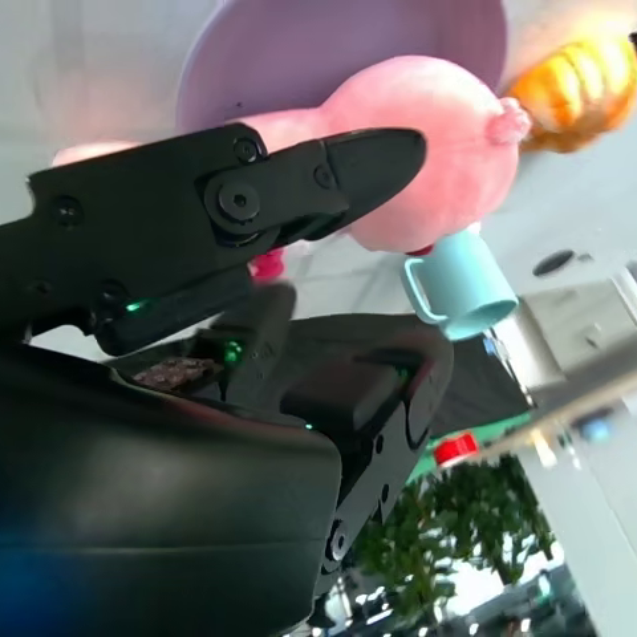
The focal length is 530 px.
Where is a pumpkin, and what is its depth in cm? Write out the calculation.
Position in the image: (577, 82)
Edge pixels: (554, 52), (600, 134)
Size in the image = sqrt((600 - 554)^2 + (134 - 52)^2) = 94 px
True size: about 6.2 cm
Distance from the camera = focal length * true size / size in the image = 530 * 6.2 / 94 = 35.0 cm
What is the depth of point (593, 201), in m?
0.596
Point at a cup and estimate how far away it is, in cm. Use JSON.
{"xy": [465, 282], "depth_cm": 45.9}
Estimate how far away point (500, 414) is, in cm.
114.9
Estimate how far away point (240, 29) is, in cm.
25.8
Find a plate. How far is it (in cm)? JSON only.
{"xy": [327, 55], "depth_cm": 29.4}
